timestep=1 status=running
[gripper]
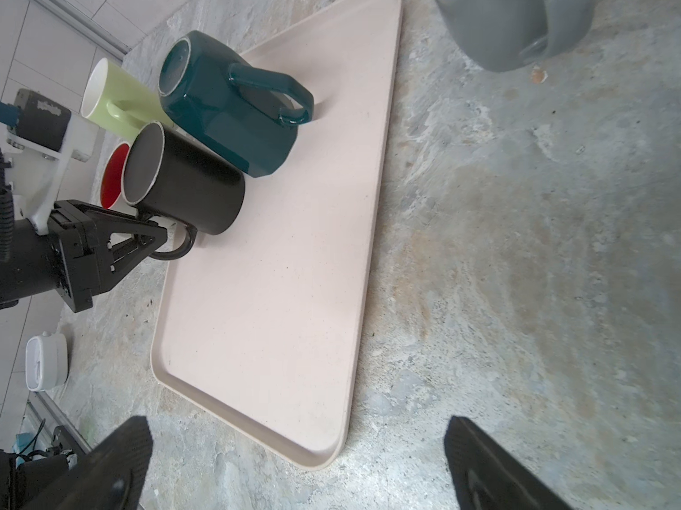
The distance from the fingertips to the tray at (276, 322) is 7 inches.
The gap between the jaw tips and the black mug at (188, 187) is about 10 inches.
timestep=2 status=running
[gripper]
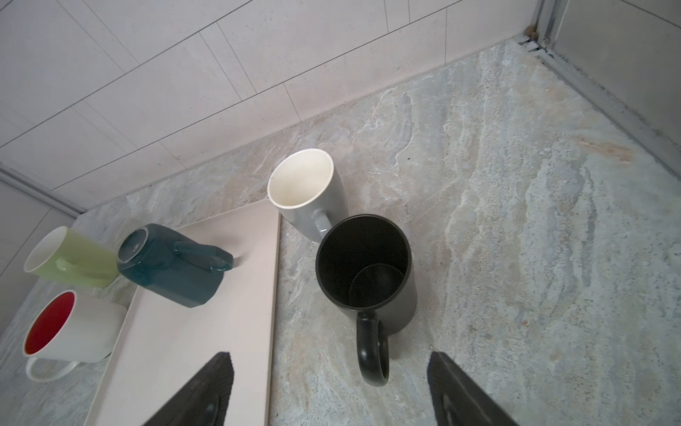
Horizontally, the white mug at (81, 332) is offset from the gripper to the left.
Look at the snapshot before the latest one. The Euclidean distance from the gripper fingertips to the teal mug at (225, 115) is 9 inches.
